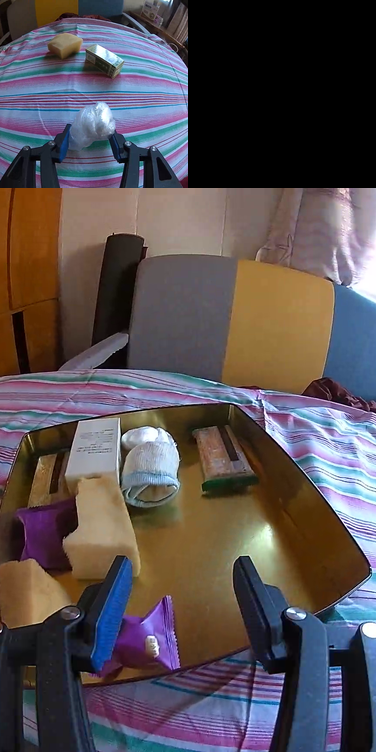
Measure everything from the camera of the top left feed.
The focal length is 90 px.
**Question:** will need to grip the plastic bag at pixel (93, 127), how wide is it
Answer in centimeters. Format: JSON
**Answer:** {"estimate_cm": 5.3}

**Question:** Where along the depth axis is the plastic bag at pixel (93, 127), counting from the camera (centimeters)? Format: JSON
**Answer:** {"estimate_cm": 8.9}

